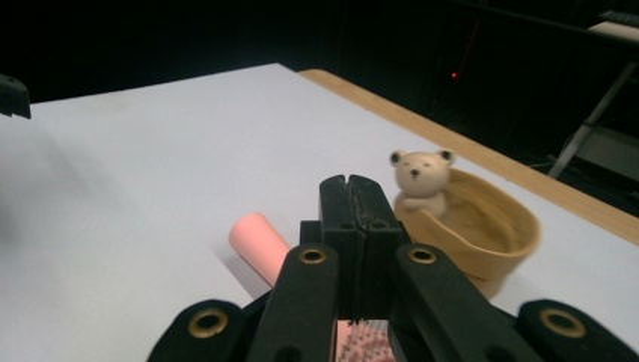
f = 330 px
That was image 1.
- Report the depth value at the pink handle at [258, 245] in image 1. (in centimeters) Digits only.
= 20.9
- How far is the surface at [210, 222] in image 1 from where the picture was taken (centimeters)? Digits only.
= 25.4
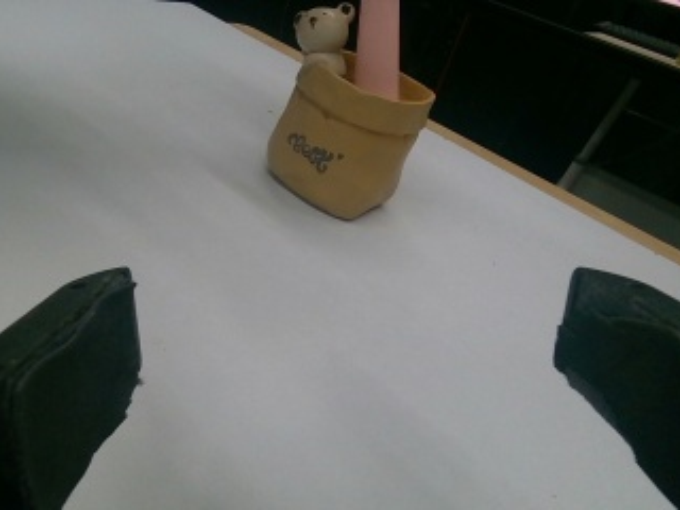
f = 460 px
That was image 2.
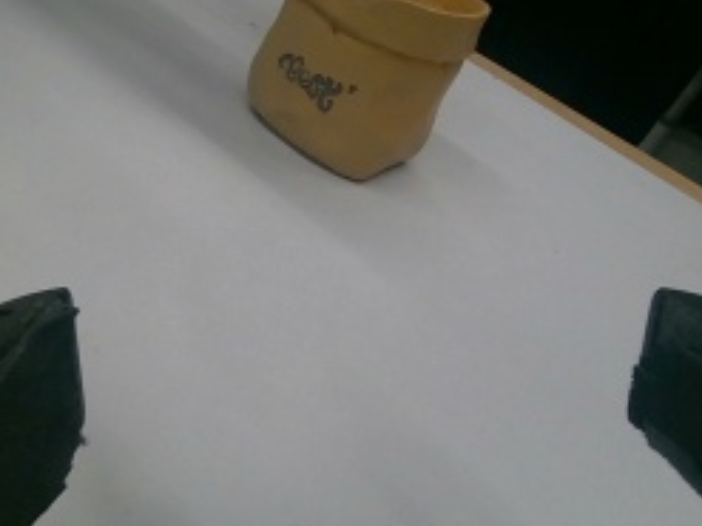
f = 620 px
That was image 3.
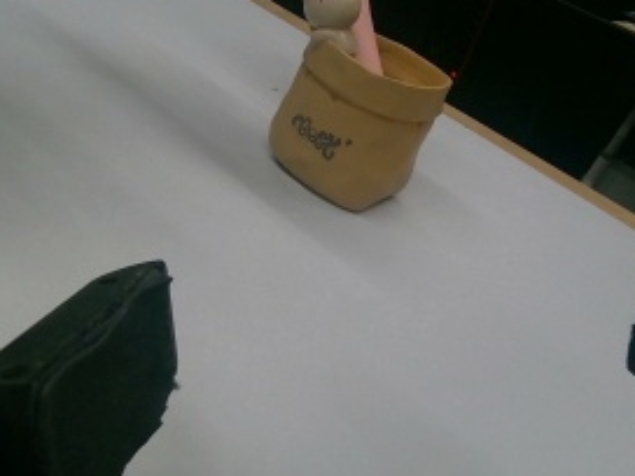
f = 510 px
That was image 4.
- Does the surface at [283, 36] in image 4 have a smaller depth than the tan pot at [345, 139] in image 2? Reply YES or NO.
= NO.
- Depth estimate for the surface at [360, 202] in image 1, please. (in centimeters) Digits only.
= 8.8
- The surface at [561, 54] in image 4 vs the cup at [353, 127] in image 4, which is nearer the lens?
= cup at [353, 127] in image 4
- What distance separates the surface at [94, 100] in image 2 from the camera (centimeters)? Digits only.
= 30.7
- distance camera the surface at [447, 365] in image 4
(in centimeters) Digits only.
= 20.7
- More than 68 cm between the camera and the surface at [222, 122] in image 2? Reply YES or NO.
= NO.
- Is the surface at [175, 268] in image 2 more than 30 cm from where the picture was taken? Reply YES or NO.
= NO.
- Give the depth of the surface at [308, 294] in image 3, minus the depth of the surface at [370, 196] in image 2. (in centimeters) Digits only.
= -7.2
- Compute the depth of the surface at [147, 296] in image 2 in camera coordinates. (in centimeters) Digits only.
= 18.7
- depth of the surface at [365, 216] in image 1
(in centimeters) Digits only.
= 8.2
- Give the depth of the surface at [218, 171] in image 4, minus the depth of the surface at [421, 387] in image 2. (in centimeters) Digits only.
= 8.3
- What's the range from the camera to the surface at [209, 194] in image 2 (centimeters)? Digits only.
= 26.0
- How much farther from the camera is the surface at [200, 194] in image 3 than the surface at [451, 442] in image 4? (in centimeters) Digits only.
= 4.7
